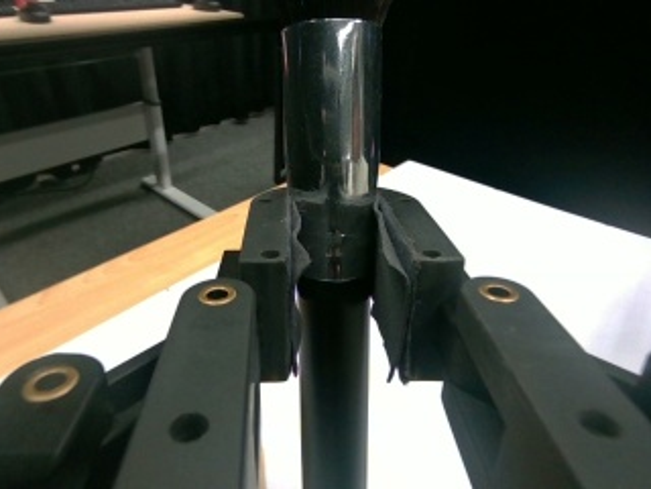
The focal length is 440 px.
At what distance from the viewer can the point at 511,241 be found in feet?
1.558

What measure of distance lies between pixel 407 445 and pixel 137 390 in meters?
0.235

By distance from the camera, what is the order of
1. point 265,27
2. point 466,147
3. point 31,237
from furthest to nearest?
1. point 31,237
2. point 265,27
3. point 466,147

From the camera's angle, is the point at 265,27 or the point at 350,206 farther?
the point at 265,27

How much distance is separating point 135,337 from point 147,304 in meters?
0.037

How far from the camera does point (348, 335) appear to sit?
3.59 inches

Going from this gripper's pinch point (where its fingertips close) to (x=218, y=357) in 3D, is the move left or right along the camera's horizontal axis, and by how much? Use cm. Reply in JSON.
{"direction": "left", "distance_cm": 1.9}

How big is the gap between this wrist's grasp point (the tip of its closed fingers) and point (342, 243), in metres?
0.022

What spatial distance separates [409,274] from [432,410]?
24.2 cm

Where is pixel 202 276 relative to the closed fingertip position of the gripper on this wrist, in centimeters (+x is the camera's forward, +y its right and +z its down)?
(27.7, -11.4, 2.6)

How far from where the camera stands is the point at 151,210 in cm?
175.0

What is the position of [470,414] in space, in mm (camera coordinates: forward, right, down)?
(74, 24, 28)

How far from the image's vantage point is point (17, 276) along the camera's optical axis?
1.358 meters

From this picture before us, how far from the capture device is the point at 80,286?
15.36 inches

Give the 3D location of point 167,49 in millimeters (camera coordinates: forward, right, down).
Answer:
(2081, -761, -936)

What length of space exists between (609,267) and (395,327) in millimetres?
448

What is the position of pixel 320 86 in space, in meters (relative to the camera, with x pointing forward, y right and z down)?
(0.081, -0.001, -0.029)

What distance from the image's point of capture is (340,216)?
86mm

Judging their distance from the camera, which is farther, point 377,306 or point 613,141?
point 613,141

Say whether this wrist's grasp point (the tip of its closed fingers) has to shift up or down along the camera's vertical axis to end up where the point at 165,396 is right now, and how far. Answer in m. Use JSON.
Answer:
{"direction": "down", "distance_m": 0.017}

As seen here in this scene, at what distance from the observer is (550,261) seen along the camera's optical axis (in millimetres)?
448

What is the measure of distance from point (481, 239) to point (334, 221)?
0.419 meters

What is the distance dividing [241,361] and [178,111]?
2.438 meters

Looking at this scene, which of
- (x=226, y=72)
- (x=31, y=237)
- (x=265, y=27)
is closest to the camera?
(x=265, y=27)

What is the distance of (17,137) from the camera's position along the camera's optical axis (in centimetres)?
139.5

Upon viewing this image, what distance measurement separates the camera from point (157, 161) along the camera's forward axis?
179.0 centimetres

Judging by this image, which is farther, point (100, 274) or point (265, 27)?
point (265, 27)
